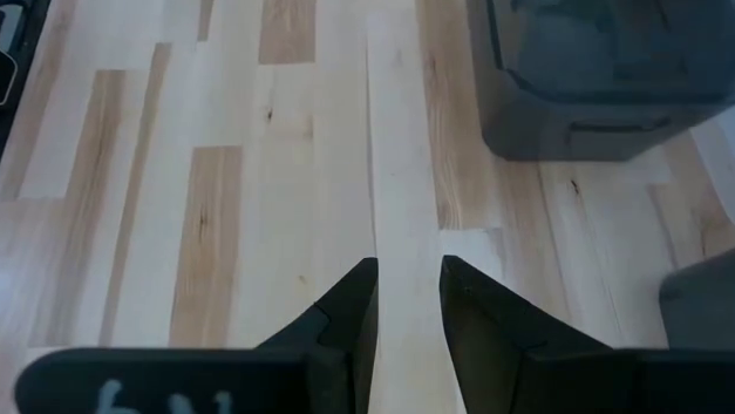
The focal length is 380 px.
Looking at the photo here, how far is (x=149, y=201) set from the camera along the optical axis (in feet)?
0.891

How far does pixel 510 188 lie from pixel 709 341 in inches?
5.60

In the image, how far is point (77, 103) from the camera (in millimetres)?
301

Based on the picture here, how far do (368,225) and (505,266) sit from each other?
0.315 ft

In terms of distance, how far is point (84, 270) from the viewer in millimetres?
255

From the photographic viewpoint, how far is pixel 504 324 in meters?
0.067

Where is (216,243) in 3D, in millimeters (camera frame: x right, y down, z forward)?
(-103, 25, 260)

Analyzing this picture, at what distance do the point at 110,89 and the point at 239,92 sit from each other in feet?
0.342

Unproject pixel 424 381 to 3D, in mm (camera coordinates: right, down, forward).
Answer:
(35, 105, 229)

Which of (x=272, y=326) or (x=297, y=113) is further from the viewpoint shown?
(x=297, y=113)

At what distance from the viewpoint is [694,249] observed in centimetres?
25.6

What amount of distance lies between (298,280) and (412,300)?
0.246 ft

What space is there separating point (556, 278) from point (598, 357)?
232 mm

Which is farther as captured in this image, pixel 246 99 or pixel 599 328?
pixel 246 99

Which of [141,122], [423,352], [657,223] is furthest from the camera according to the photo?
[141,122]

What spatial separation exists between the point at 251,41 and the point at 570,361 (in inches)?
13.37

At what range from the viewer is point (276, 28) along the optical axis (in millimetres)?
326

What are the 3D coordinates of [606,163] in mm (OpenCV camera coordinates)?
(177, -32, 279)

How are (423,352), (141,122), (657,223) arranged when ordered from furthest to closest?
(141,122)
(657,223)
(423,352)

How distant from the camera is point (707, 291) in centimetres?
21.3

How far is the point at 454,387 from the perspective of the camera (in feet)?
0.746

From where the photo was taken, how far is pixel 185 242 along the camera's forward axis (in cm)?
26.1
